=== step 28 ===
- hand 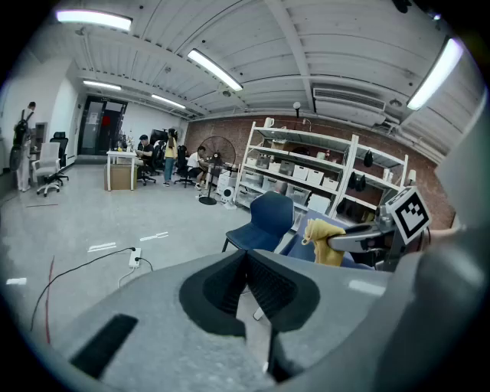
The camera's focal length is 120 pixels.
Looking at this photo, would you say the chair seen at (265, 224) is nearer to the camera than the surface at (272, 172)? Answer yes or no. yes
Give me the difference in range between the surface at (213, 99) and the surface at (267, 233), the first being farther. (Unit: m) 2.11 m
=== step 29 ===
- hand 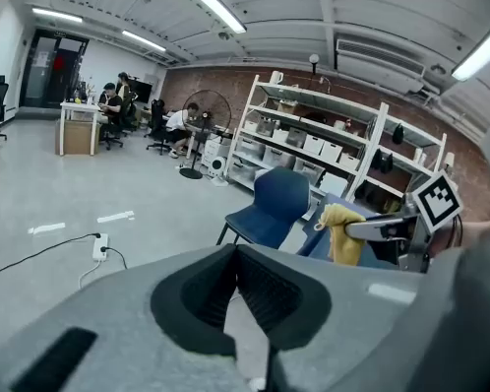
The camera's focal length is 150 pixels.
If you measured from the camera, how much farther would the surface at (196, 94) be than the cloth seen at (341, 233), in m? 1.66 m
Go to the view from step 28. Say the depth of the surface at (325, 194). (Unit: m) 2.21 m
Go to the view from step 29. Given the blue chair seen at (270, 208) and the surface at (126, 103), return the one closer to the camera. the blue chair seen at (270, 208)
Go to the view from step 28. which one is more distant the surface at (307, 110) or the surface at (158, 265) the surface at (307, 110)
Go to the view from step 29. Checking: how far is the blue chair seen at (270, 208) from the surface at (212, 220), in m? 0.73 m
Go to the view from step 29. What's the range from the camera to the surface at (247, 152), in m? 2.55 m
